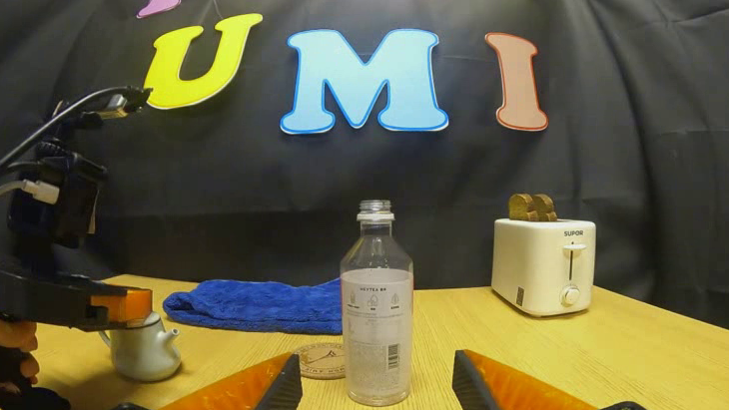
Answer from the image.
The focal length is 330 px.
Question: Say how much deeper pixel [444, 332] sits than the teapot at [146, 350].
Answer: Roughly 0.168 m

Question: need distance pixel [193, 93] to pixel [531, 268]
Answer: Roughly 0.788 m

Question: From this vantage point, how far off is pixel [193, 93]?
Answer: Roughly 0.627 m

